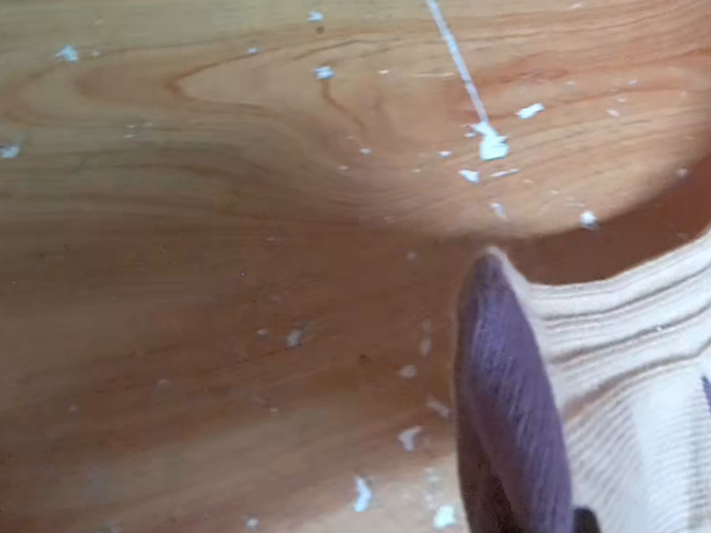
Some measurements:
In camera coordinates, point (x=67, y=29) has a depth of 0.188 m.
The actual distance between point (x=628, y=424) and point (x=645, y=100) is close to 0.119 m.
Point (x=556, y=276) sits 0.198 m from the camera.
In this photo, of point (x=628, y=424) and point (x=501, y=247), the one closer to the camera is point (x=628, y=424).
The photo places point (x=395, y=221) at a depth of 0.193 m.
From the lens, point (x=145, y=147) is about 0.186 m away.
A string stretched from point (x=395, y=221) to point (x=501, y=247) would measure 0.035 m.
